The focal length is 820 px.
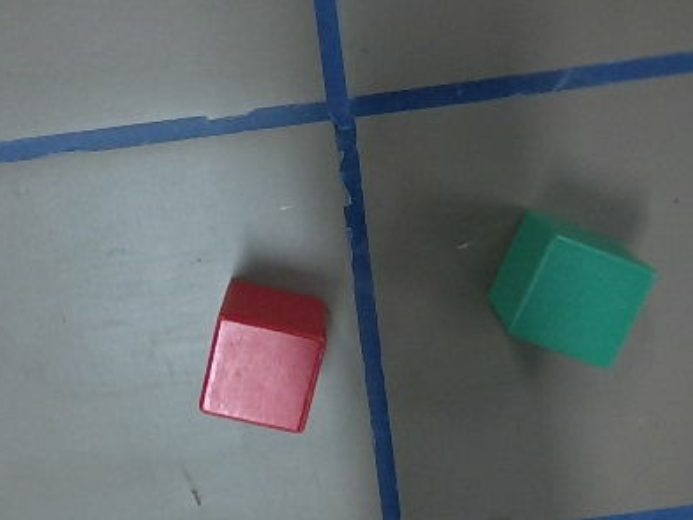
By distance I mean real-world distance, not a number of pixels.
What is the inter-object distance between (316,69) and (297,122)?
1.02 inches

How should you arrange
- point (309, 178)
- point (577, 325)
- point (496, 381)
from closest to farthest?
point (577, 325)
point (309, 178)
point (496, 381)

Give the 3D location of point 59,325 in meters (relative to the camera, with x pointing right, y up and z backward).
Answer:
(-0.145, -0.033, -0.405)

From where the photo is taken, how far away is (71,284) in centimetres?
40.0

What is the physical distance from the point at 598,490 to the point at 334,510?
5.58 inches

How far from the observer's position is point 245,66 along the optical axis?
374 millimetres

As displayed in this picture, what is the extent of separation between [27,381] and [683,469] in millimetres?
347

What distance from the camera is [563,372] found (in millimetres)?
425

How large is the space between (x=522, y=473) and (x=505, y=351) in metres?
0.071

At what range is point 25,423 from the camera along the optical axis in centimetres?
41.9

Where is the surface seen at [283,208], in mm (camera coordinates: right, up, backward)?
(-31, 25, -394)

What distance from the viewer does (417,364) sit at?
420 mm

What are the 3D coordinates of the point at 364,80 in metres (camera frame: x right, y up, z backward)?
(0.008, 0.083, -0.378)

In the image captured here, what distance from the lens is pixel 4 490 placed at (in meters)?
0.430

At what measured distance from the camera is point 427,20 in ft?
1.222

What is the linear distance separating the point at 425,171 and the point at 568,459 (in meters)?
0.174

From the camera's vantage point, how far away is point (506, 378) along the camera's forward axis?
0.425 metres

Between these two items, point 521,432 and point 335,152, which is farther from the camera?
point 521,432

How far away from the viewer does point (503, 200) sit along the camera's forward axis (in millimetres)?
398

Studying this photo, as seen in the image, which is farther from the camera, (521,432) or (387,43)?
(521,432)

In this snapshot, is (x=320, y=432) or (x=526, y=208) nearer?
(x=526, y=208)

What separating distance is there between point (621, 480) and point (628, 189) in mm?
158

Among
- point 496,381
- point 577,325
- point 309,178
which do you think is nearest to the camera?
point 577,325
